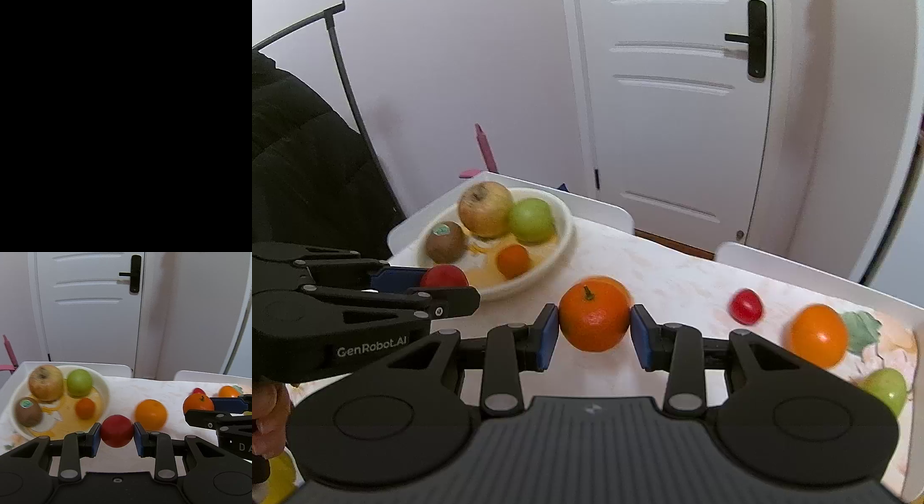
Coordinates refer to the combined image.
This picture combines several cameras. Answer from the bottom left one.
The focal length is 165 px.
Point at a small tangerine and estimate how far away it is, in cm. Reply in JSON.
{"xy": [85, 408], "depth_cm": 26.9}
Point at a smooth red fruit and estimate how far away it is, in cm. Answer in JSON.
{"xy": [117, 431], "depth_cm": 13.4}
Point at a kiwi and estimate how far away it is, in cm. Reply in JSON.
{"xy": [28, 412], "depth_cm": 24.4}
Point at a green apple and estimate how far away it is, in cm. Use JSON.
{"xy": [79, 382], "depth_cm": 30.0}
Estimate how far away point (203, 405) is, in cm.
15.9
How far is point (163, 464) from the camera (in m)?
0.066
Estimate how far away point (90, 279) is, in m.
0.920
